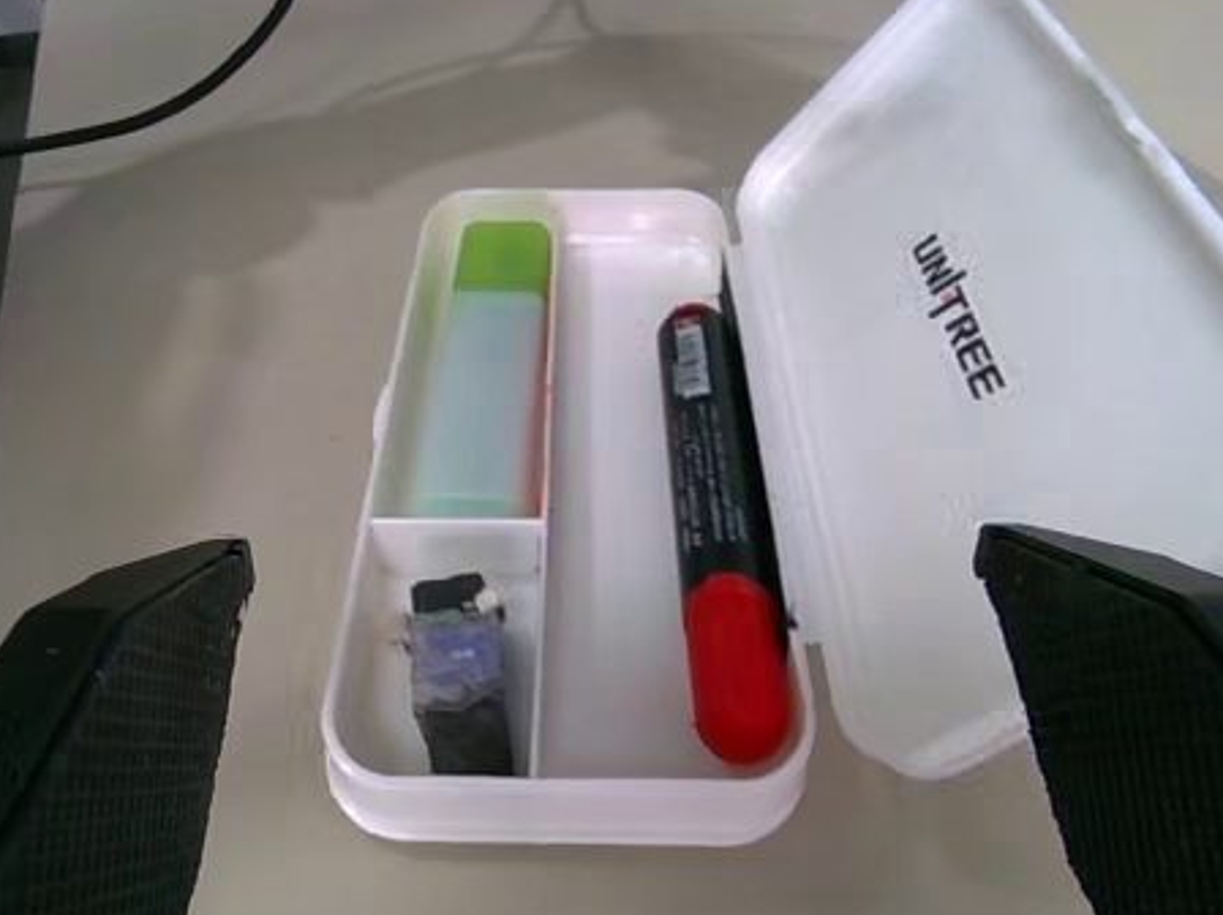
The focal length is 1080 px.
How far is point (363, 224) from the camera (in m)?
0.36
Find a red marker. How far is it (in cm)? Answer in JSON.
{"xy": [731, 614], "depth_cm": 22.3}
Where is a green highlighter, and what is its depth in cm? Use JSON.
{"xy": [478, 450], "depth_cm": 26.0}
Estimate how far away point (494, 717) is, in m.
0.22
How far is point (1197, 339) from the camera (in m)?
0.17
